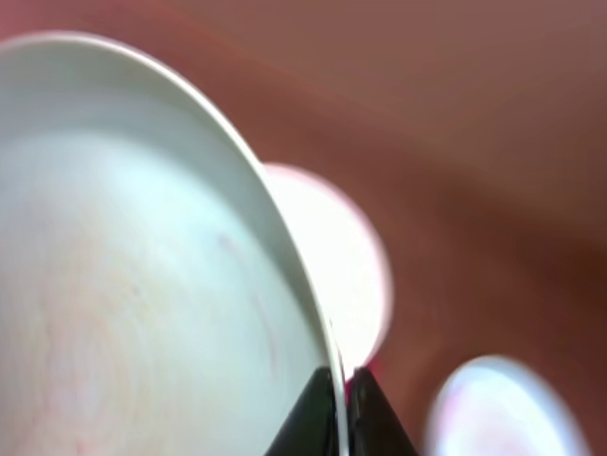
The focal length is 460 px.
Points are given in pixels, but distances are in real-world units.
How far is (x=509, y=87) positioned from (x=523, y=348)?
0.306 metres

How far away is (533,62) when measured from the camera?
1.638ft

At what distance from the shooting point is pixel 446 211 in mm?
521

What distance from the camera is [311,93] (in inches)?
20.65

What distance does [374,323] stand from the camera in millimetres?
367

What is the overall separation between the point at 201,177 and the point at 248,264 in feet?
0.086

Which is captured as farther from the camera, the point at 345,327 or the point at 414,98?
the point at 414,98

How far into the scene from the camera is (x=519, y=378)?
16.52 inches

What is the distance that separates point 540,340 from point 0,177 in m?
0.497

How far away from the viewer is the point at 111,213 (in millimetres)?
133

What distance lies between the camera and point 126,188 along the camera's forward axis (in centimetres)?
13.0

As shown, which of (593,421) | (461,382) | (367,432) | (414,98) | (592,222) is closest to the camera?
(367,432)

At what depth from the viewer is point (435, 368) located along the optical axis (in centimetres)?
39.0

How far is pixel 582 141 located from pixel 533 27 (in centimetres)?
19.0

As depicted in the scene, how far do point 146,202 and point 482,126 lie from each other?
0.544 metres

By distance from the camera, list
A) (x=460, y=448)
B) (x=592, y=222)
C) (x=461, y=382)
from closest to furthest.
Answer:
(x=460, y=448)
(x=461, y=382)
(x=592, y=222)

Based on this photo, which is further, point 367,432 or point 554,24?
point 554,24

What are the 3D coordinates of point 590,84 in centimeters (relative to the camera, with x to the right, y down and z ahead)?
(34.3, -17.1, 51.0)

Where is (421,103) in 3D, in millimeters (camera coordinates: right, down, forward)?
(150, -159, 565)

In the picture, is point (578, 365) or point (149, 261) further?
point (578, 365)

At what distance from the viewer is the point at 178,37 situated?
0.474 m

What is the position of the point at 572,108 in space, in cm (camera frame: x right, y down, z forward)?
(33.7, -14.9, 53.8)

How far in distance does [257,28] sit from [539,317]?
18.00 inches
